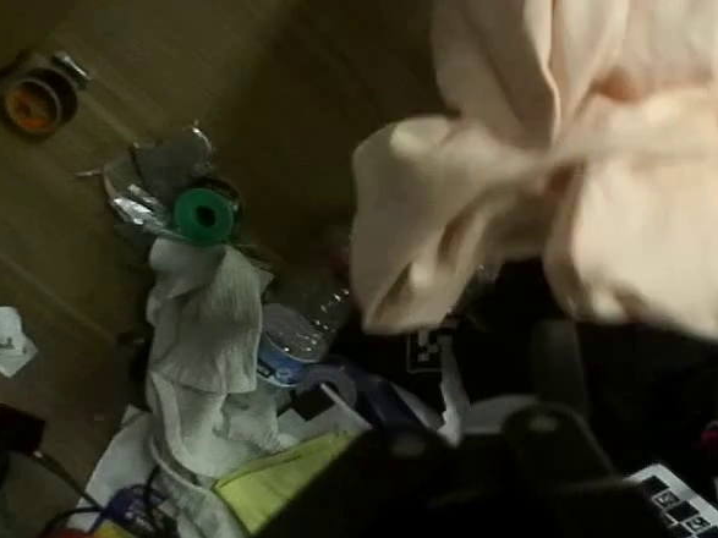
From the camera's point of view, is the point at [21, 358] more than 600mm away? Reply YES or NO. YES
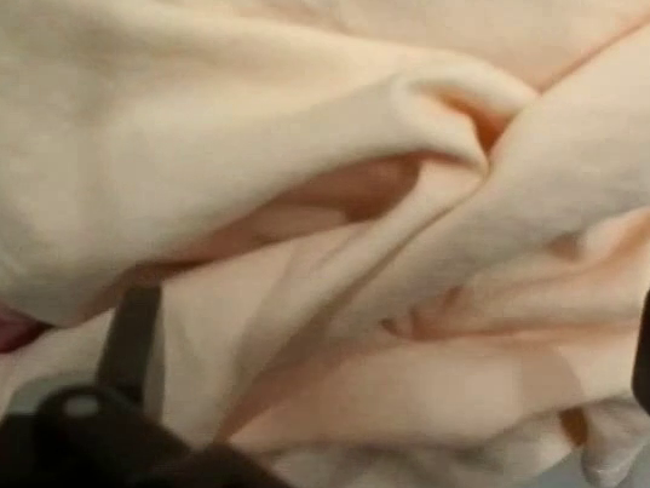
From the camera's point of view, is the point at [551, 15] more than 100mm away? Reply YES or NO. YES
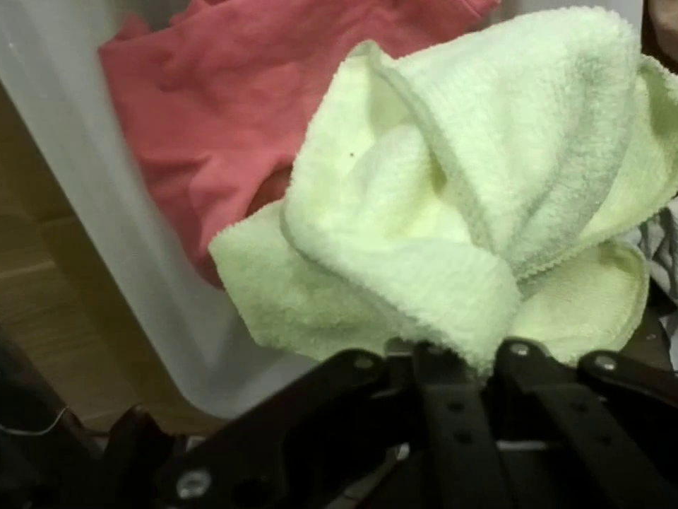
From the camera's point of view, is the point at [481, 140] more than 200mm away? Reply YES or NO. NO
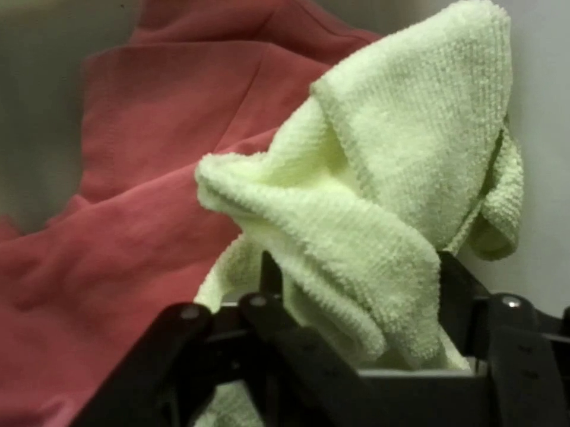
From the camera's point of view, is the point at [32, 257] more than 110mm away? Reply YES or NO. YES
